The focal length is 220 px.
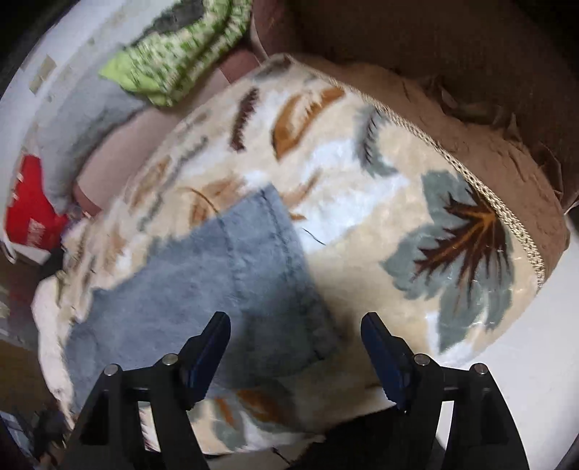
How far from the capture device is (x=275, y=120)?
0.946 feet

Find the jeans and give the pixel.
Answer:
(216, 274)

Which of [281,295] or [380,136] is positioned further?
[380,136]

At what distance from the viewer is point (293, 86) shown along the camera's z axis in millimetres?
322

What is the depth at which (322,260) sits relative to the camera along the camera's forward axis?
0.579 ft

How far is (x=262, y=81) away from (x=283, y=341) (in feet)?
1.669

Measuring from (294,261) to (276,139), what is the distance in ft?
0.591

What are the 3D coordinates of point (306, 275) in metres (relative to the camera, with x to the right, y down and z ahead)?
(0.011, 0.017, 0.176)

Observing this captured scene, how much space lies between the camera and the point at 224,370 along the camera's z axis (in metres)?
0.169

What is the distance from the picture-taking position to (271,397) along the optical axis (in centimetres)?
14.9

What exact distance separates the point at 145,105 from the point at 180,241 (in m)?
0.524

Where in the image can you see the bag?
(28, 213)

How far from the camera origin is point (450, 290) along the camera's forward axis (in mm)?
130

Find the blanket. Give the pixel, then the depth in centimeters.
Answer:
(362, 173), 19.2 centimeters

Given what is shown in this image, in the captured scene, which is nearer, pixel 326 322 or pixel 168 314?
pixel 326 322

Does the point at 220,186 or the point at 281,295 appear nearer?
the point at 281,295

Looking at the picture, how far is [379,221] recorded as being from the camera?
0.169 m

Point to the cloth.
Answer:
(177,61)

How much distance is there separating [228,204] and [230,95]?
378 mm

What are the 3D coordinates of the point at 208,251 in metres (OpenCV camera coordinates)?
(-0.087, -0.003, 0.217)

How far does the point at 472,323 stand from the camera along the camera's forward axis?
11.4 cm
